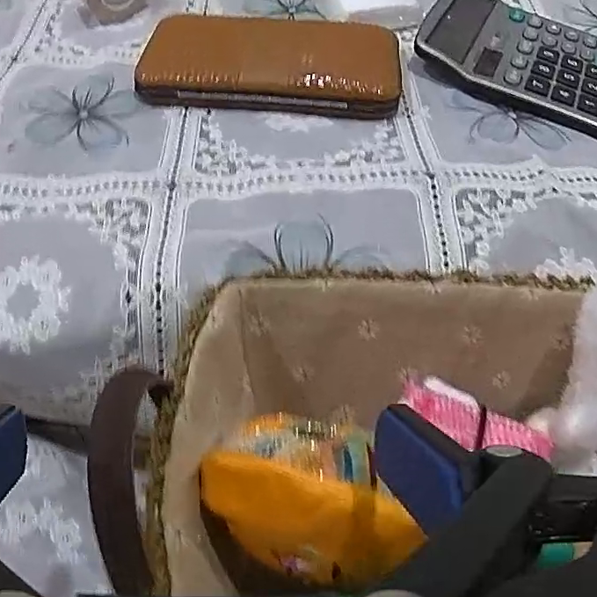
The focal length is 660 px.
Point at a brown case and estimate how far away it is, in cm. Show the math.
Pixel: (268, 67)
Opposite edges: (139, 55), (401, 74)
Size in the image = √((401 - 139)² + (74 - 55)²) = 263 px
Actual size ≈ 15.1 cm
Depth = focal length × actual size / size in the image = 660 × 15.1 / 263 = 37.9 cm
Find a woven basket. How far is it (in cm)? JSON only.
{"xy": [374, 280], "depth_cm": 25.9}
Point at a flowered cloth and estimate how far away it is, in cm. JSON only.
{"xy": [23, 179], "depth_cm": 33.2}
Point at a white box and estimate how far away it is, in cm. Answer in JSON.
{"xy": [366, 1], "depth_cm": 39.9}
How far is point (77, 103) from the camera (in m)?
0.372
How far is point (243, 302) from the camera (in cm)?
26.2
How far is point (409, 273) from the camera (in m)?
0.262
